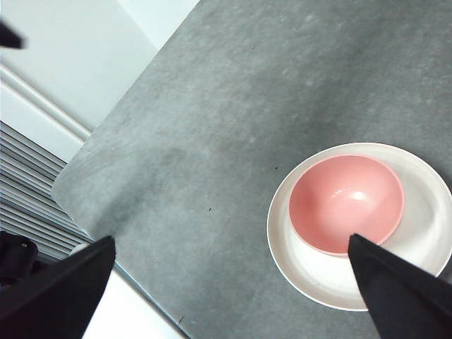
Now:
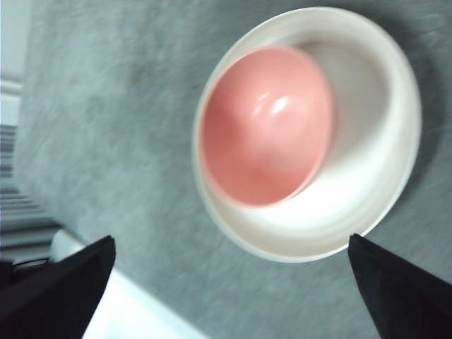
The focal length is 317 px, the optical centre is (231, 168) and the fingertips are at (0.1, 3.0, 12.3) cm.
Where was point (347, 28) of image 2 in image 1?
[411, 165]
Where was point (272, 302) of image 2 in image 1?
out of view
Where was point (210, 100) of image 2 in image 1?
[304, 175]
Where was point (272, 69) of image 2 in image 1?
[359, 171]
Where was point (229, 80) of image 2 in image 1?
[323, 168]
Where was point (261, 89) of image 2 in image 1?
[342, 182]
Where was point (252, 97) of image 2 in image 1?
[333, 185]
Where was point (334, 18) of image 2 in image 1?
[403, 156]
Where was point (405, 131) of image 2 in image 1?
[445, 238]
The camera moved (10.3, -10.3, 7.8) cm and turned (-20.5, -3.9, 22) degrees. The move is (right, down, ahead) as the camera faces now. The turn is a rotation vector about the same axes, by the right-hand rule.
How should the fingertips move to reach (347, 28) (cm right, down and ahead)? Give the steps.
In image 1: (411, 165)
Lens distortion: small
Without the rotation = (411, 165) rotated by (20.5, 3.9, -22) degrees = (423, -40)
Disparity in x = 423 − 347 = 76 px
Pixels from centre = 423 − 231 = 192 px
Depth = (focal length × move right − pixels from centre × move ahead) / disparity = (317 × 10.3 − 192 × 7.8) / 76 = (3265.1 − 1497.6) / 76 = 1767.5 / 76 = 23.3 cm
Right of the camera = (x − centre x) × depth / focal length = (347 − 231) × 23.3 / 317 = 8.5 cm
Down from the camera = (y − centre y) × depth / focal length = (28 − 168) × 23.3 / 317 = -10.3 cm
From the fingertips = (right, down, depth) − fingertips = (8.5, -10.3, 23.3) − (0.1, 3.0, 12.3) = (8.4, -13.3, 11.0) cm
Between the fingers? no
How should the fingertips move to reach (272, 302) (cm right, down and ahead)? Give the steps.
In image 1: out of view, so can't triangulate
Estimated depth ≈ 29.4 cm
Right of the camera = (x − centre x) × depth / focal length = (272 − 231) × 29.4 / 317 = 3.8 cm
Down from the camera = (y − centre y) × depth / focal length = (302 − 168) × 29.4 / 317 = 12.4 cm
From the fingertips = (right, down, depth) − fingertips = (3.8, 12.4, 29.4) − (0.1, 3.0, 12.3) = (3.7, 9.4, 17.1) cm
Between the fingers? no
